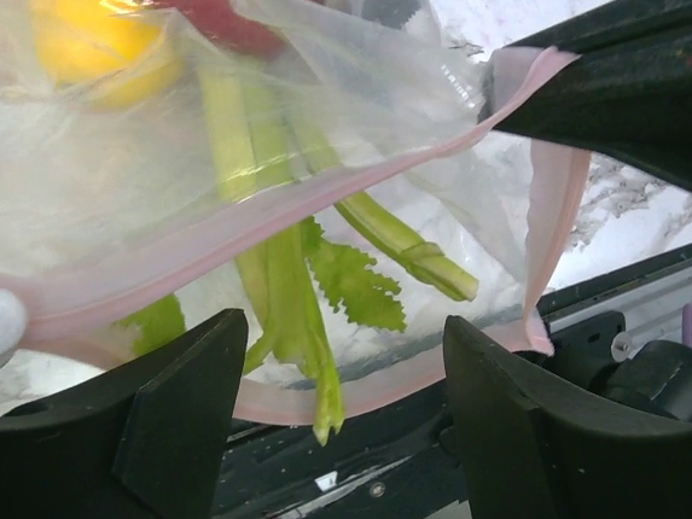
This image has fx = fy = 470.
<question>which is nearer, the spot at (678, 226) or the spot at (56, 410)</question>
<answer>The spot at (56, 410) is nearer the lens.</answer>
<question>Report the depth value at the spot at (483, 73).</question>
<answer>0.095 m.</answer>
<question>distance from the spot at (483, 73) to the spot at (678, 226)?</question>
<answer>About 0.500 m, straight-line.</answer>
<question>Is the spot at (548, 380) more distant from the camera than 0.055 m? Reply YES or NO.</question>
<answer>YES</answer>
